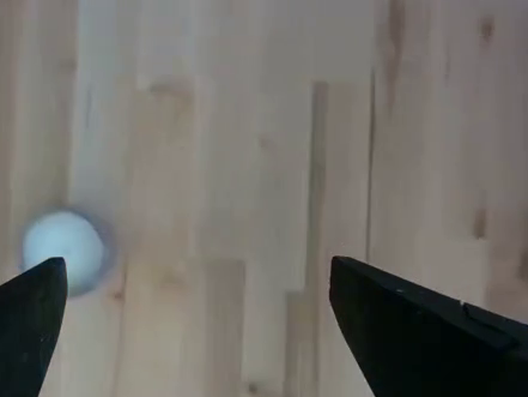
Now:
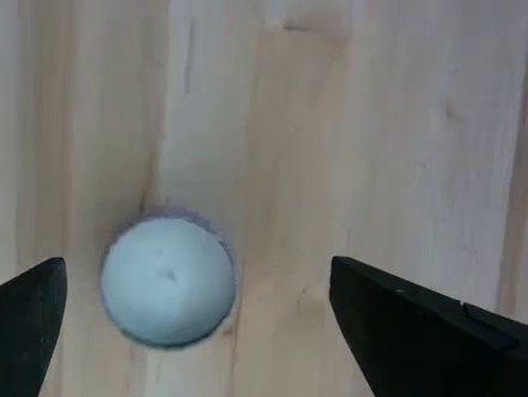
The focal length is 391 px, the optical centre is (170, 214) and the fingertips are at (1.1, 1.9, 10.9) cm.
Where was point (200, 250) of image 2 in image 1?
[84, 235]
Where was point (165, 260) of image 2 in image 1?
[61, 242]
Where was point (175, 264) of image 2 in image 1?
[68, 244]
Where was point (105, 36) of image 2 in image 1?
[33, 96]
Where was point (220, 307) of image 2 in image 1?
[97, 273]
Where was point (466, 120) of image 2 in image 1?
[275, 147]
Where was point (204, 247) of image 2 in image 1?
[86, 233]
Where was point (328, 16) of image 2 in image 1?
[180, 81]
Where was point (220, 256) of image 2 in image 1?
[95, 238]
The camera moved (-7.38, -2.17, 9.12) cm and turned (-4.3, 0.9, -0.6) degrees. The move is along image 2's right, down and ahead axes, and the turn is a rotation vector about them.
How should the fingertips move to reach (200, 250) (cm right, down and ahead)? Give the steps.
Same point in image 1: (84, 235)
Lens distortion: small
Without the rotation = (84, 235) rotated by (4.3, -0.9, 0.6) degrees = (78, 205)
Disparity in x = 78 - 200 = -122 px
Pixels from centre = 78 - 170 = -92 px
Depth = (focal length · move right - pixels from centre · move ahead) / disparity = (391 · (-7.38) - (-92) · 9.12) / (-122) = (-2885.58 - (-839.04)) / (-122) = -2046.54 / (-122) = 16.8 cm
Right of the camera = (x - centre x) · depth / focal length = (200 - 170) · 16.8 / 391 = 1.3 cm
Down from the camera = (y - centre y) · depth / focal length = (250 - 214) · 16.8 / 391 = 1.5 cm
From the fingertips = (right, down, depth) - fingertips = (1.3, 1.5, 16.8) - (1.1, 1.9, 10.9) = (0.2, -0.4, 5.9) cm
If I closed now, would that point be between the fingertips? no
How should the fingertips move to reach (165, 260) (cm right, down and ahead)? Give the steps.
Same point in image 1: (61, 242)
Lens distortion: small
Without the rotation = (61, 242) rotated by (4.3, -0.9, 0.6) degrees = (54, 211)
Disparity in x = 54 - 165 = -111 px
Pixels from centre = 54 - 170 = -116 px
Depth = (focal length · move right - pixels from centre · move ahead) / disparity = (391 · (-7.38) - (-116) · 9.12) / (-111) = (-2885.58 - (-1057.92)) / (-111) = -1827.66 / (-111) = 16.5 cm
Right of the camera = (x - centre x) · depth / focal length = (165 - 170) · 16.5 / 391 = -0.2 cm
Down from the camera = (y - centre y) · depth / focal length = (260 - 214) · 16.5 / 391 = 1.9 cm
From the fingertips = (right, down, depth) - fingertips = (-0.2, 1.9, 16.5) - (1.1, 1.9, 10.9) = (-1.3, 0.0, 5.6) cm
If I closed now, would that point be between the fingertips? no
